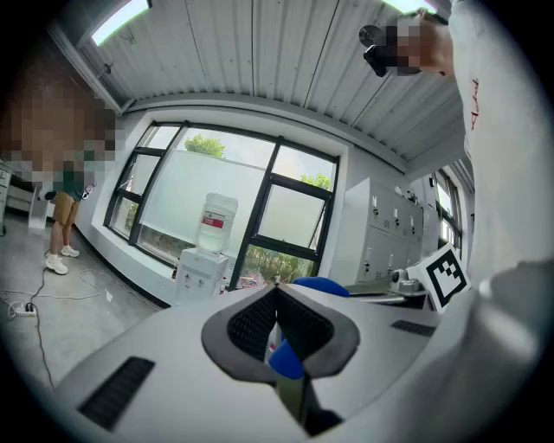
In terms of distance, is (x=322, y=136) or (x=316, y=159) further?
(x=316, y=159)

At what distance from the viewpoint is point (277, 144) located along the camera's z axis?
1757mm

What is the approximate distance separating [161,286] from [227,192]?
4.569 ft

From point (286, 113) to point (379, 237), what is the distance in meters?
1.831

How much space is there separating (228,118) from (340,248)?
2.320m

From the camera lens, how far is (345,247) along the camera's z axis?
114.3cm

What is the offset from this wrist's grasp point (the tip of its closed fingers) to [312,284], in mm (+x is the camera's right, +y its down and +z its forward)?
(42, 36, 60)

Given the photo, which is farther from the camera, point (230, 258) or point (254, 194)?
point (254, 194)

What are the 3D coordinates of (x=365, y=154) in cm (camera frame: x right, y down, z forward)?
(133.3, -100.2, 162.3)

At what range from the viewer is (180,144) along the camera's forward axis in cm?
172.6

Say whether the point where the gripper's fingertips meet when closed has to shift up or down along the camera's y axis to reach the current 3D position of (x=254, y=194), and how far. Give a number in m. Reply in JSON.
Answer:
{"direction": "up", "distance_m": 0.405}

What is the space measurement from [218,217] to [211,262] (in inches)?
12.98

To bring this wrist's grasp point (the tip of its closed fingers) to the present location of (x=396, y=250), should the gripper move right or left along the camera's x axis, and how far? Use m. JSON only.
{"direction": "right", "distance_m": 1.104}

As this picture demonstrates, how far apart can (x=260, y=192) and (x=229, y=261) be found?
0.946 m

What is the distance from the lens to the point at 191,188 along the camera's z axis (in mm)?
1626

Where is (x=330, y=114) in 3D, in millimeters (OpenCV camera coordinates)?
(755, -1513, 1480)

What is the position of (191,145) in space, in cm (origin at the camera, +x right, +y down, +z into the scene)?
(-138.7, -122.5, 173.5)

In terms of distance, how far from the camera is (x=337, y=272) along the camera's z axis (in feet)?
3.752

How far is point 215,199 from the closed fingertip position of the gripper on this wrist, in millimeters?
982

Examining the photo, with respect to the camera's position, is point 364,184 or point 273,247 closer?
point 364,184

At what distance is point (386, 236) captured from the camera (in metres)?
0.951

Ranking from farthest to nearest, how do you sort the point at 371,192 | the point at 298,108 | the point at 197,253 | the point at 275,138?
1. the point at 275,138
2. the point at 298,108
3. the point at 371,192
4. the point at 197,253

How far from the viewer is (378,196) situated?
1.000 metres

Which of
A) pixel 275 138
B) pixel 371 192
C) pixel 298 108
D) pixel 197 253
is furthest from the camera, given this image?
pixel 275 138

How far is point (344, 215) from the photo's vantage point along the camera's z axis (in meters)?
1.317

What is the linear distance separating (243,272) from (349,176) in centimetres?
183.4

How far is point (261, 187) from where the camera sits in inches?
63.86
